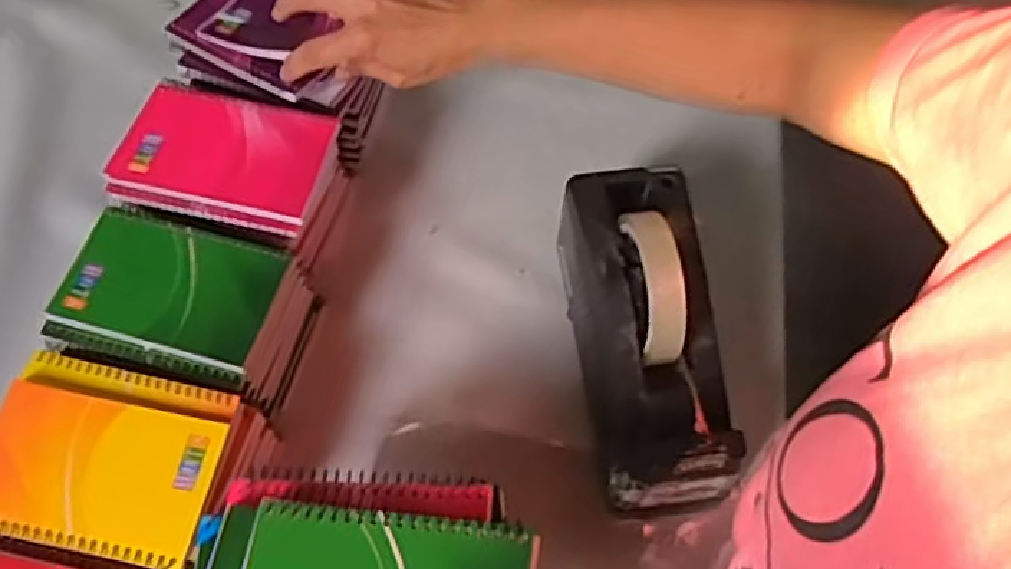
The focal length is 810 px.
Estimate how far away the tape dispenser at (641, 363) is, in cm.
52.2
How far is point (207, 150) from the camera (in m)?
0.541
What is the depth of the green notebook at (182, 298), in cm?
51.0
